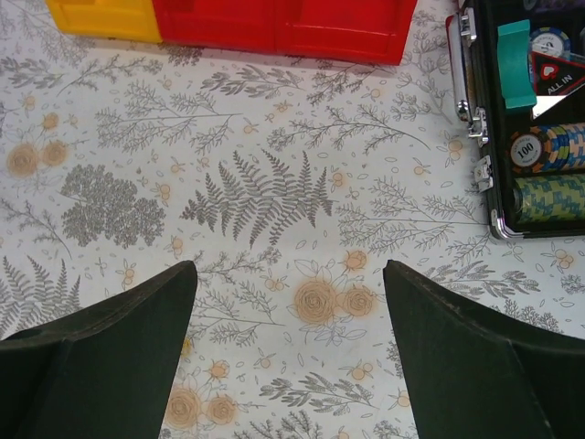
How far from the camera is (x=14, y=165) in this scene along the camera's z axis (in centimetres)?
40.7

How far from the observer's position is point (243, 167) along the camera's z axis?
37.1 centimetres

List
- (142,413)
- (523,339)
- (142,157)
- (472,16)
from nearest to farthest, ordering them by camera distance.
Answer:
(523,339)
(142,413)
(472,16)
(142,157)

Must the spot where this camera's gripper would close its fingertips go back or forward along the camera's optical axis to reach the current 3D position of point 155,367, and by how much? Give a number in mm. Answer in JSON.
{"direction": "back", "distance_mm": 43}

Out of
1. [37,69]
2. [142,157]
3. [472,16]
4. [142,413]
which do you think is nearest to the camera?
[142,413]

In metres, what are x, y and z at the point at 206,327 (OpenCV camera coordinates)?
(-0.087, 0.105, 0.361)

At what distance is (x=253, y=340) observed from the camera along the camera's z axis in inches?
13.91

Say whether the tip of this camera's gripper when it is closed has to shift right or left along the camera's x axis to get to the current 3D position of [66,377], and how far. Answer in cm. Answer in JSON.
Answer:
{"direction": "left", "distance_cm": 4.0}

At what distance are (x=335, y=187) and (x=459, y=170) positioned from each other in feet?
0.391

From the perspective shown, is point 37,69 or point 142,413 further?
point 37,69

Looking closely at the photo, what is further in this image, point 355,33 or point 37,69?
point 37,69

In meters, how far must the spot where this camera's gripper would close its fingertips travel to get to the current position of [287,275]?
0.208

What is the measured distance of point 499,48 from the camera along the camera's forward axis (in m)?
0.315

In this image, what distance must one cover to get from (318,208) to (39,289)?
316 millimetres

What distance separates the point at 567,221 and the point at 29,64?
582 mm

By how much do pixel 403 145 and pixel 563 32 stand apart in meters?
0.172

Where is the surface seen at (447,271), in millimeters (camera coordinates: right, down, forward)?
(145, 45, 336)

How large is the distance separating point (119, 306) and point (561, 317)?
37.1 centimetres

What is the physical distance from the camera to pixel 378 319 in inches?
13.38

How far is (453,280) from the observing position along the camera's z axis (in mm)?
335

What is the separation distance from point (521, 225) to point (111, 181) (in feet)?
1.325

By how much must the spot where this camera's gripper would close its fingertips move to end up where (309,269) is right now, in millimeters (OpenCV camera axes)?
(18, 26, 204)

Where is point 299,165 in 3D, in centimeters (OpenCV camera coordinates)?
(0.7, -5.9, 36.4)

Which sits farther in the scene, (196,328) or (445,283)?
(196,328)

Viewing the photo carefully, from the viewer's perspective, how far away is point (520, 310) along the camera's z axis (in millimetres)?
325

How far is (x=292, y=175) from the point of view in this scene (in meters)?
0.364

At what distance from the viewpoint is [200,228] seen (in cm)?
37.1
